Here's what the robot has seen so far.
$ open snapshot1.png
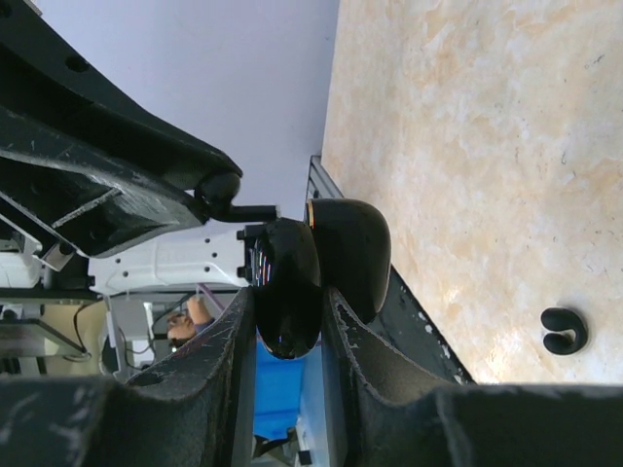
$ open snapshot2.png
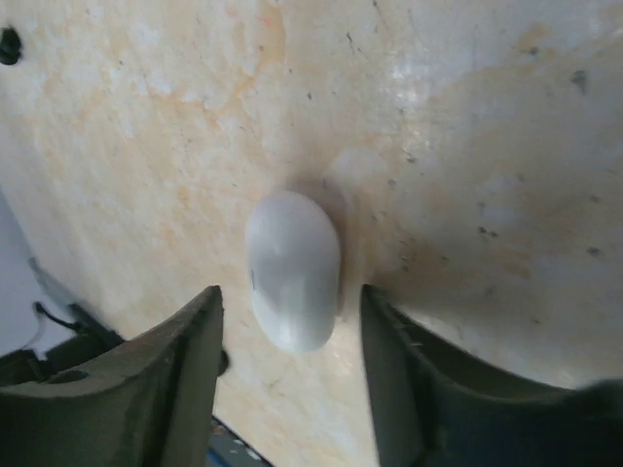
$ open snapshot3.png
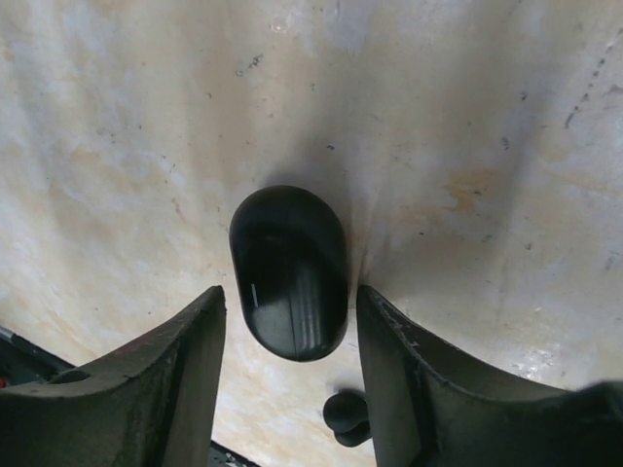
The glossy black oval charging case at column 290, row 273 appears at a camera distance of 5.0 inches.
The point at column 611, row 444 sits 1.3 inches from the camera.
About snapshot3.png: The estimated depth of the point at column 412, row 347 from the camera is 3.7 inches.
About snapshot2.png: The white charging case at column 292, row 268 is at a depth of 5.3 inches.
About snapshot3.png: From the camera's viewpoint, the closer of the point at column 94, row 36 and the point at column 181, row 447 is the point at column 181, row 447.
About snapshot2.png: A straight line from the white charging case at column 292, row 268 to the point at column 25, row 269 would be 30.9 inches long.
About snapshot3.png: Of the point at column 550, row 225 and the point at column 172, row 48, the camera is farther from the point at column 172, row 48.
